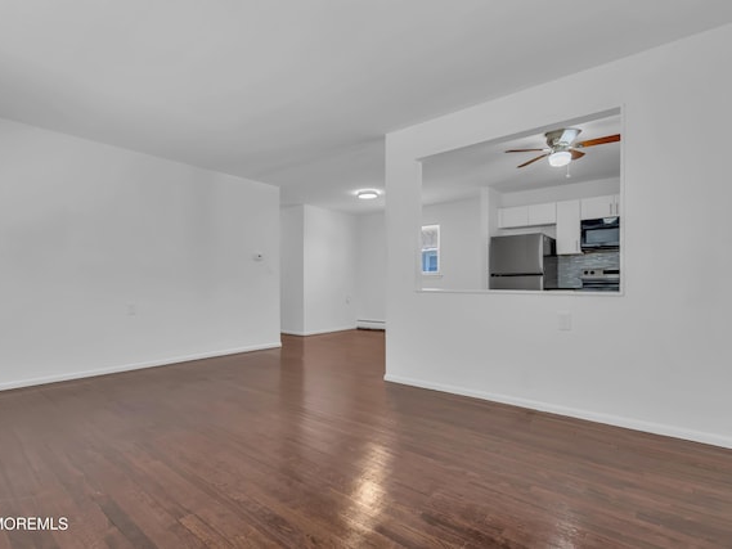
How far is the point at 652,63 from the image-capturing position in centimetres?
277

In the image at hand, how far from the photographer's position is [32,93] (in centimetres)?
319

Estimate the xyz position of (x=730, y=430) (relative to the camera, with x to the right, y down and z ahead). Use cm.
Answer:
(222, 95, 252)

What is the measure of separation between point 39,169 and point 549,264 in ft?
21.7

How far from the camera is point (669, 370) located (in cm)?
270

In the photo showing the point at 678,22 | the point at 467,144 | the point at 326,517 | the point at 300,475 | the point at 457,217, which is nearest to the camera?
the point at 326,517

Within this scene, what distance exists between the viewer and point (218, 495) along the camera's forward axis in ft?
6.10

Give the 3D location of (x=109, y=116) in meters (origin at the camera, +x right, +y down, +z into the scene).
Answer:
(-2.42, -1.49, 3.67)

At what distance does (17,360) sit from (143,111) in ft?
8.81

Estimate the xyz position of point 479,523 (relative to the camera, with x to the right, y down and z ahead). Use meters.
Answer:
(0.47, 1.04, 1.68)

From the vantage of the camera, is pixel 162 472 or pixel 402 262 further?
pixel 402 262

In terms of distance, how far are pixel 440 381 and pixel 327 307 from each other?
4.89 metres

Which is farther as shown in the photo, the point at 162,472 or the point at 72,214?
the point at 72,214

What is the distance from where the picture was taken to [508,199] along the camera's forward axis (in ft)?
22.7

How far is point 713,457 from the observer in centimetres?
238

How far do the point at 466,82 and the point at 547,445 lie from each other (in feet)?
8.73

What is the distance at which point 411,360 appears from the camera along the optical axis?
157 inches

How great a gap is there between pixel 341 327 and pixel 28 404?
19.5ft

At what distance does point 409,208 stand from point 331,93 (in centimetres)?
131

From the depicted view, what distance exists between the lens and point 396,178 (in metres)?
4.08

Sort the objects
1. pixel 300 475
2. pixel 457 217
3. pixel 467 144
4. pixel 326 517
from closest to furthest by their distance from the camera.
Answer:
pixel 326 517 < pixel 300 475 < pixel 467 144 < pixel 457 217

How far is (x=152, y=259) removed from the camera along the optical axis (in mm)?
4820

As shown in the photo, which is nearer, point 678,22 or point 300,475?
point 300,475
